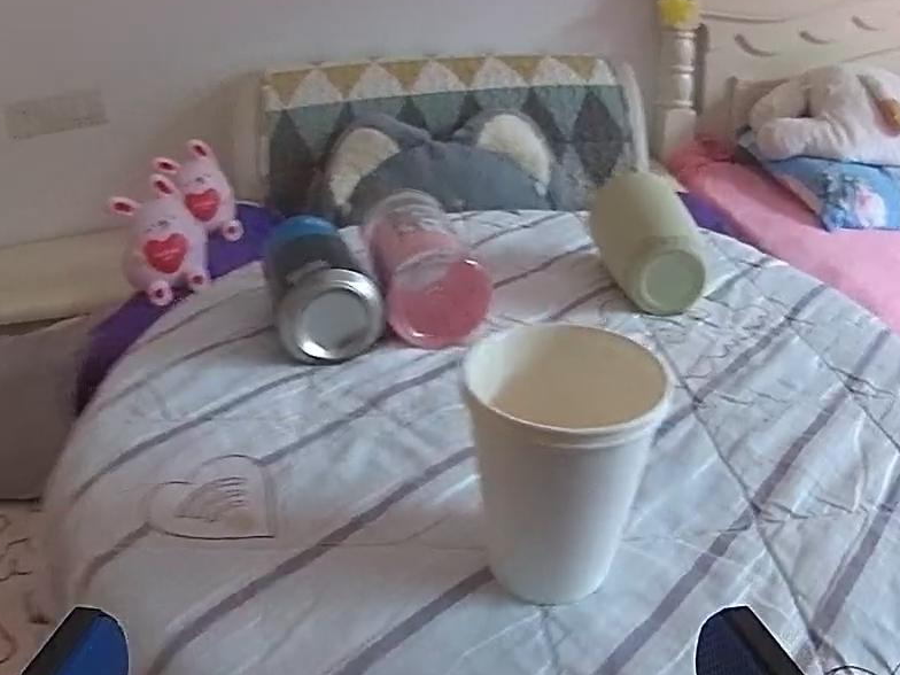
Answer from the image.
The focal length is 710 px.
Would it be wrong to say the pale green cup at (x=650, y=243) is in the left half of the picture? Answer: Yes
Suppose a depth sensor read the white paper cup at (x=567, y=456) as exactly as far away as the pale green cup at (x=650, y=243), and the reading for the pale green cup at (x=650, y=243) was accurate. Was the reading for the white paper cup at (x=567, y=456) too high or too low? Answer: Too high
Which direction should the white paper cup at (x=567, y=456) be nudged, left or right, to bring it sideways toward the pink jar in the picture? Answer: Left
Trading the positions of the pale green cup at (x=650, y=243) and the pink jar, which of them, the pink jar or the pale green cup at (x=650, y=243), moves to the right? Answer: The pink jar
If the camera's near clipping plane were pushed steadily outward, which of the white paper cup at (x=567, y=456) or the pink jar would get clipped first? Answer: The white paper cup
